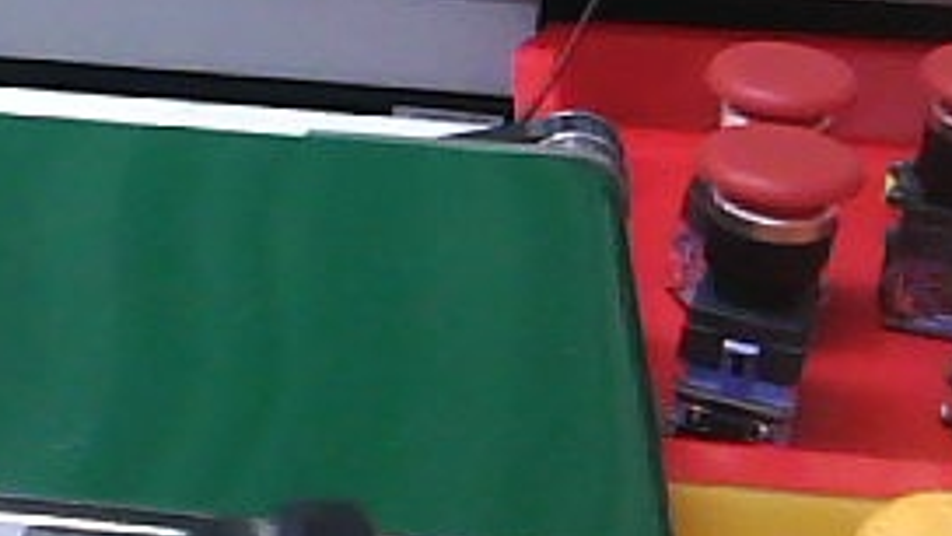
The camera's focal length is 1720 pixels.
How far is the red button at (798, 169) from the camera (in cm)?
38.5
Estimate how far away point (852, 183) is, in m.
0.396
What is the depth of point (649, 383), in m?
0.339
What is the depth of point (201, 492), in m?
0.300
